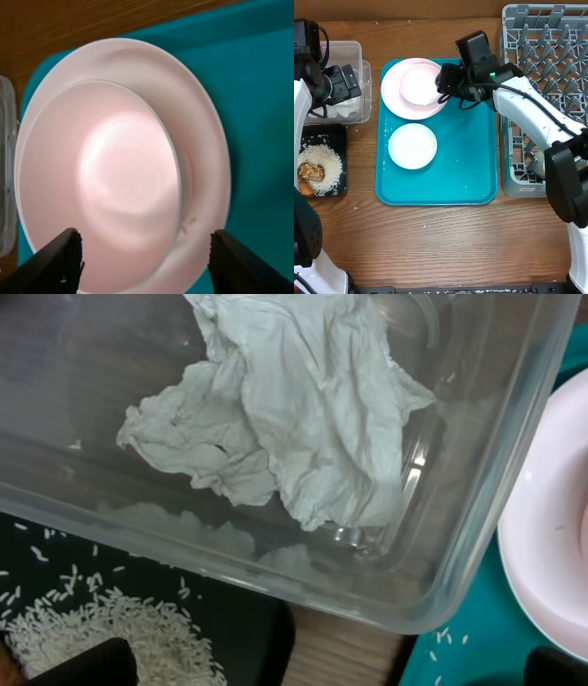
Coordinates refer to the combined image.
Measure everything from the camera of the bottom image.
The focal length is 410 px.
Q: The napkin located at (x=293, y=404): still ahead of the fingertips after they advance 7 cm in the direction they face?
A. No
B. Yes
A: B.
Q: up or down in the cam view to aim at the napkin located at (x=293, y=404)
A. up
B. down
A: A.
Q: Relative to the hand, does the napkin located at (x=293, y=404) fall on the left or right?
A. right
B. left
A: B.
